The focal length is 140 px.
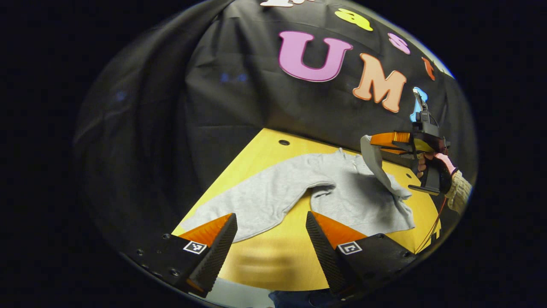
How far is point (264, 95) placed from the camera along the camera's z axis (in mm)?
606

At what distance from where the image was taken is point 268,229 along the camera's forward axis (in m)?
0.244

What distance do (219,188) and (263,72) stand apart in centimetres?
58.1

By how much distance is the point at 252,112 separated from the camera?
651mm

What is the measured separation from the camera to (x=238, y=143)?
0.713 meters

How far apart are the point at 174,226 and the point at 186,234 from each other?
2.369 ft

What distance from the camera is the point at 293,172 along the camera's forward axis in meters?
0.436

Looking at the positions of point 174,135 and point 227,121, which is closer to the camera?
point 174,135

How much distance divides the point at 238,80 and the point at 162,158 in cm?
52.5

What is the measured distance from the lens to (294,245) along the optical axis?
0.219 metres

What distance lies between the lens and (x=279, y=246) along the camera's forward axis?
0.705 ft

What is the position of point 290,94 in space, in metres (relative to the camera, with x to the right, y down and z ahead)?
(0.082, -0.335, 0.579)

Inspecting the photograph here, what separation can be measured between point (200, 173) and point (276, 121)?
563 mm

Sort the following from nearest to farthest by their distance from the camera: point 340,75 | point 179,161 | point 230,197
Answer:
point 230,197
point 340,75
point 179,161

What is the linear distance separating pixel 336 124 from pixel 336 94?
174 mm

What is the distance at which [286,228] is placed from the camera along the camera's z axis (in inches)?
9.98

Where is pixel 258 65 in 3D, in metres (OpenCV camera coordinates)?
(-0.068, -0.483, 0.502)

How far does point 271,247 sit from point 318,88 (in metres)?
0.673

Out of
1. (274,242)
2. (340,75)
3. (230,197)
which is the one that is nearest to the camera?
(274,242)

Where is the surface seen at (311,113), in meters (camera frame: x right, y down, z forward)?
(0.188, -0.242, 0.618)

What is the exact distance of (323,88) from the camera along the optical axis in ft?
1.716

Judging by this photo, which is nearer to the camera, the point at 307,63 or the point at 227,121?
the point at 307,63
